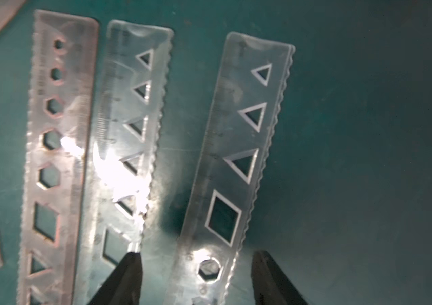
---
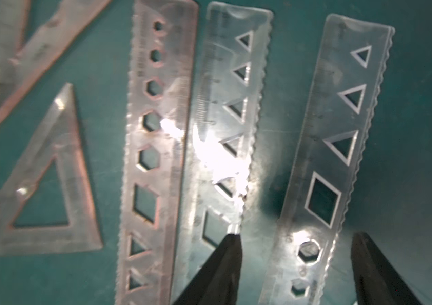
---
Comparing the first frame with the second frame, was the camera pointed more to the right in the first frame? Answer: yes
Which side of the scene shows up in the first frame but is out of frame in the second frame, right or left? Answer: right
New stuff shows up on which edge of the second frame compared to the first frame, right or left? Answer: left
